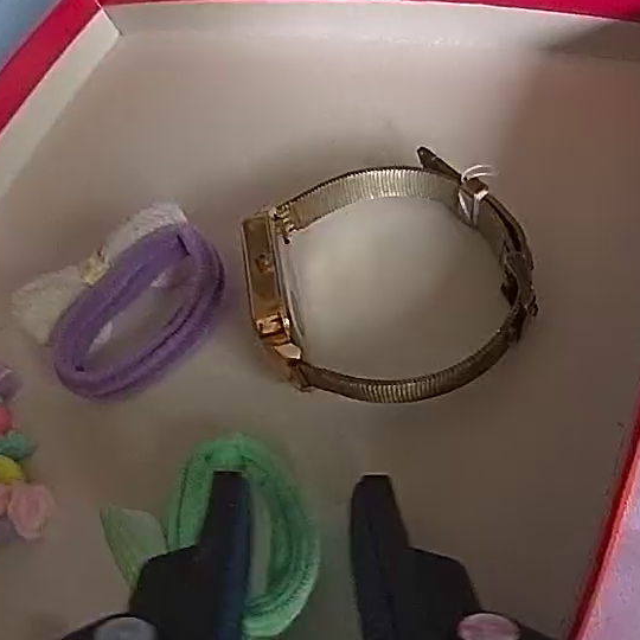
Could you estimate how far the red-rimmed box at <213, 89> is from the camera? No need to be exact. 22 cm
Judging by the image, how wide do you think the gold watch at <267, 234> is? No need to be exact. 6 cm
